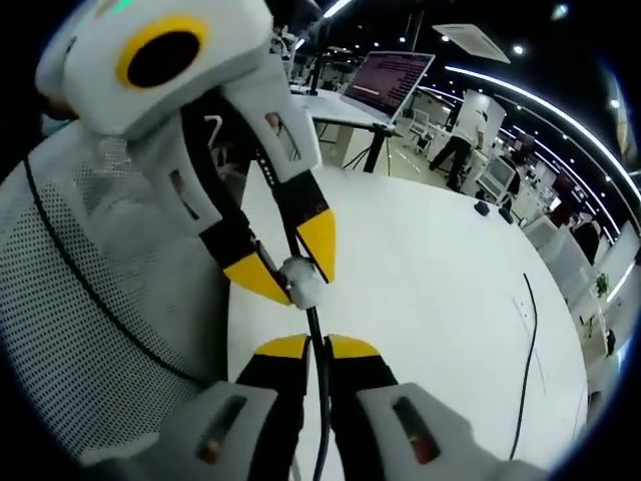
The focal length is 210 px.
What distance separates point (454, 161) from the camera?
9.750 feet

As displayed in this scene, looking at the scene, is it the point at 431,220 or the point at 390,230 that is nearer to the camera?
the point at 390,230

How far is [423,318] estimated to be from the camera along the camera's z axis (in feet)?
0.86

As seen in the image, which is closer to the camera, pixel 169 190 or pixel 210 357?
pixel 169 190

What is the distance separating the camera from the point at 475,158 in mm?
2661

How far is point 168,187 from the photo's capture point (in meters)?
0.08

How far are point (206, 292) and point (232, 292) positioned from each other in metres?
0.03

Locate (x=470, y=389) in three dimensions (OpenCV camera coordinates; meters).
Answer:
(0.208, 0.203, 0.184)

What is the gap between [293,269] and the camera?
0.393ft

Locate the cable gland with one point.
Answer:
[301,282]

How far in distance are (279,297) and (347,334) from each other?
0.14 m

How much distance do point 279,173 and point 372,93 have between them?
607mm

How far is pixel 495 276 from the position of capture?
0.37 m

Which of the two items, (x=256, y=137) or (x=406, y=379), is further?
(x=406, y=379)

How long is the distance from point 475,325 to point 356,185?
0.39 meters

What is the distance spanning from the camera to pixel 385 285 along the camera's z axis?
292mm

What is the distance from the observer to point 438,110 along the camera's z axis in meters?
3.94

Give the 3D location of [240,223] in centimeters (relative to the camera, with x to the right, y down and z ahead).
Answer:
(-3.8, -0.9, 9.6)
